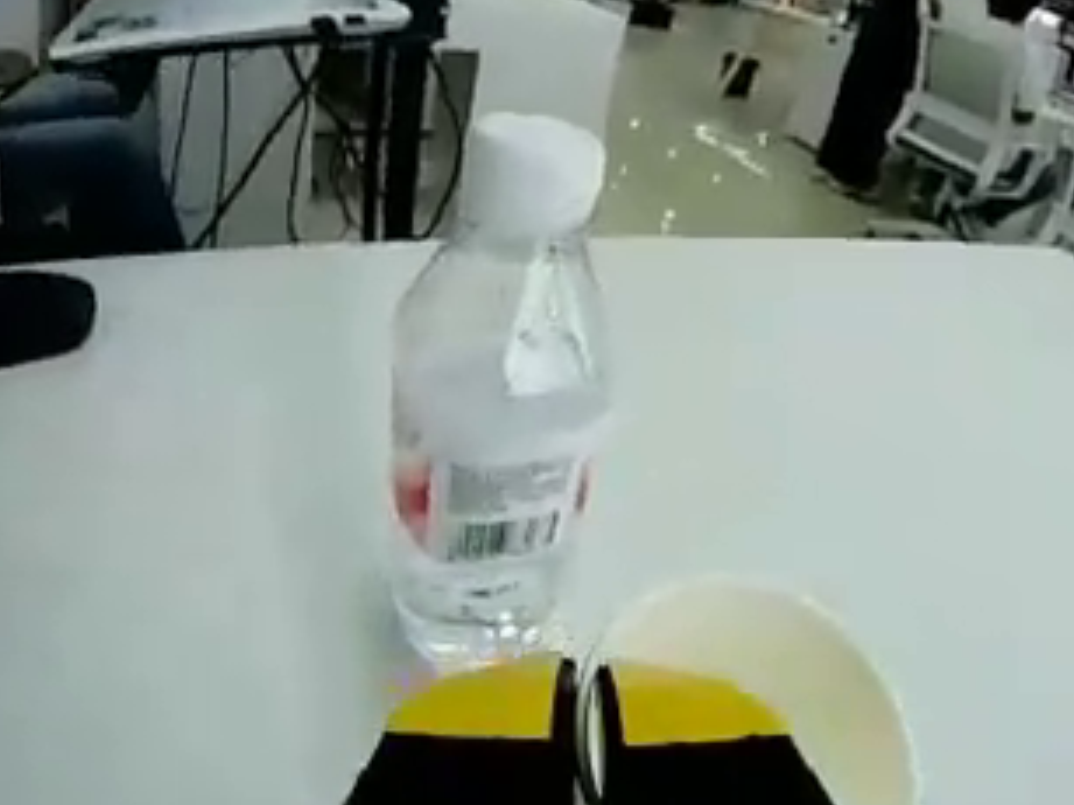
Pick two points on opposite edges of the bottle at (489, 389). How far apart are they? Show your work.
Physical size ≈ 5.5 cm
Opposite edges: (392, 388), (605, 392)
Size in pixels = sqrt((605 - 392)^2 + (392 - 388)^2) = 213 px
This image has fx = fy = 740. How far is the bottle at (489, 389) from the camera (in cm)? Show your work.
Distance from the camera = focal length * physical size / size in pixels = 740 * 5.5 / 213 = 19.1 cm
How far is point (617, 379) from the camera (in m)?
0.40
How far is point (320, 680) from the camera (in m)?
0.22
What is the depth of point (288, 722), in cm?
20.1
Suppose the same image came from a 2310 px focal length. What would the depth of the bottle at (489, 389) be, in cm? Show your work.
Distance from the camera = focal length * physical size / size in pixels = 2310 * 5.5 / 213 = 59.6 cm
